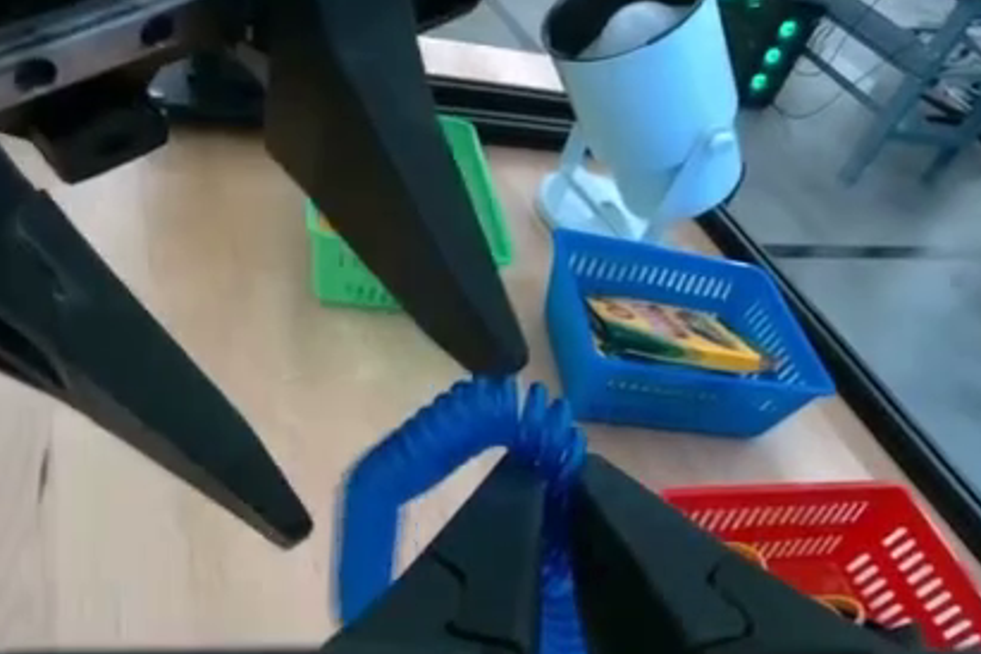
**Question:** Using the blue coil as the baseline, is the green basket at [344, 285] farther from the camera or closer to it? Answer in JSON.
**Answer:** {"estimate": "farther"}

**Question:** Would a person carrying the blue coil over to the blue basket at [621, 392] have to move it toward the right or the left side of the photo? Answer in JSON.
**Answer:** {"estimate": "right"}

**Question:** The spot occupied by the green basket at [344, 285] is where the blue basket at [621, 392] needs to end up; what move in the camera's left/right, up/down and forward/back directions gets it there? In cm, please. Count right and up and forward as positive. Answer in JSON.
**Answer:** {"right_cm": -15.0, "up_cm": 5.8, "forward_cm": 1.1}

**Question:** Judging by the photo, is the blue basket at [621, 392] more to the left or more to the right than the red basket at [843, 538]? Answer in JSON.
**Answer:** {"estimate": "left"}

